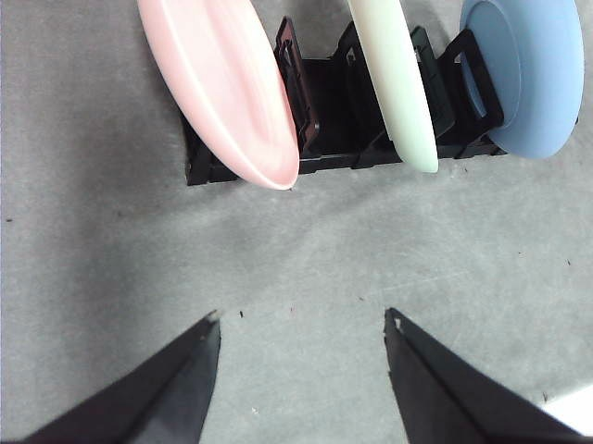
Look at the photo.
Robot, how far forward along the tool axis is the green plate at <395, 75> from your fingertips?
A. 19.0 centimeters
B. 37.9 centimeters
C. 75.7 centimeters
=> A.
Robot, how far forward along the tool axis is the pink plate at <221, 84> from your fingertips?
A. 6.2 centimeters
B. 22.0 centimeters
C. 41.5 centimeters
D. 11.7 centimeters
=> B.
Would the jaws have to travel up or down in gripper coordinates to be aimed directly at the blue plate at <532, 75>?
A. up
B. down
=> A.
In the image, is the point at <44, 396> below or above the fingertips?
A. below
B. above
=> A.
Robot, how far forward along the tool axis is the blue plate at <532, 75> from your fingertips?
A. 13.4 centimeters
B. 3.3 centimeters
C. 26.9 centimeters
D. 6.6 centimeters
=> C.
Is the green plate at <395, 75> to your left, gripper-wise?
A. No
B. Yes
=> A.
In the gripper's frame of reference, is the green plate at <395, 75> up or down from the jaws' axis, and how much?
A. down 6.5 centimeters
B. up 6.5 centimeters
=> B.
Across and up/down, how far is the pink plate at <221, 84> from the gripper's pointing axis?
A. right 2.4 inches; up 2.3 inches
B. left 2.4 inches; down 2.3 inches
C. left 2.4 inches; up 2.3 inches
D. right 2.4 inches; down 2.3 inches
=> C.
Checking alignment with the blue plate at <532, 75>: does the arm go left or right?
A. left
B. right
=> B.
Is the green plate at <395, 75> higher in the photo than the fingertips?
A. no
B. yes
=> B.
